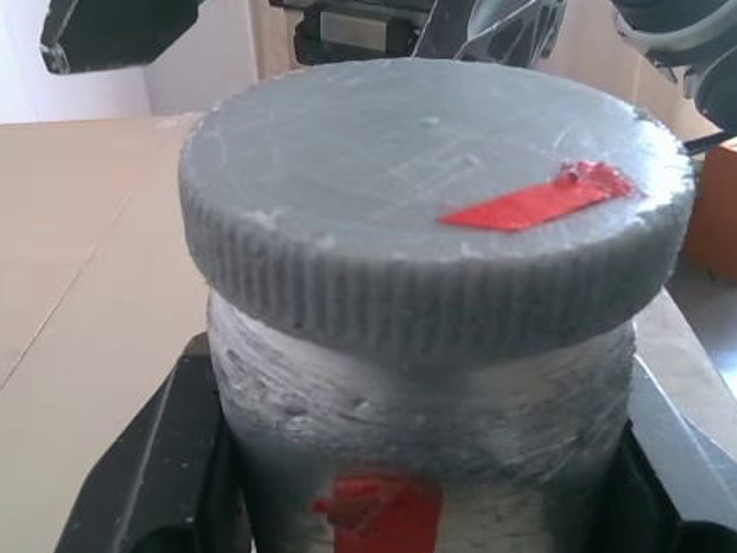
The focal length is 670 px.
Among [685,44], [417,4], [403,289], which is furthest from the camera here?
[685,44]

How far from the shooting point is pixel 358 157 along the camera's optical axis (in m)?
0.061

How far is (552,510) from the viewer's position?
0.065 meters

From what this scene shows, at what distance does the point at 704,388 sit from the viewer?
34.2 centimetres

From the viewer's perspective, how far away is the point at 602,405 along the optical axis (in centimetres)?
6.3

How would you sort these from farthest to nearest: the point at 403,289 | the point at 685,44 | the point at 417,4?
1. the point at 685,44
2. the point at 417,4
3. the point at 403,289

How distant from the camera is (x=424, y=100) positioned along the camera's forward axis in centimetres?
7.0

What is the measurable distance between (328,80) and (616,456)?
0.166 ft

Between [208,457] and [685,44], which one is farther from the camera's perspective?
[685,44]

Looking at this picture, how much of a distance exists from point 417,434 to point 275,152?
0.093 feet

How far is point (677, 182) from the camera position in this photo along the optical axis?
0.197ft

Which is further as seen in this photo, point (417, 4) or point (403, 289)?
point (417, 4)

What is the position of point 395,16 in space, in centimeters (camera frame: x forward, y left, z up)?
(15.0, -0.6, 5.9)

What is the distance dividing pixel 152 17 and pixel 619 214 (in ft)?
0.359

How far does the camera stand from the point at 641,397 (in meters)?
0.074

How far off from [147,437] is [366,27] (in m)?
0.118

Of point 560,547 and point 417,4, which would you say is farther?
point 417,4

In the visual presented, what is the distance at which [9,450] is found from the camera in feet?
1.050

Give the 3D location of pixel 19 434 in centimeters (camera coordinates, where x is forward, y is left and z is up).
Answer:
(33.0, 18.2, -8.3)

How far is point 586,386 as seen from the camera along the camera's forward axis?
0.197 feet

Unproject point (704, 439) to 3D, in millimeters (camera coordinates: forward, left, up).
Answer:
(69, -35, -17)

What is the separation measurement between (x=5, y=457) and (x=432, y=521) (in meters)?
0.323
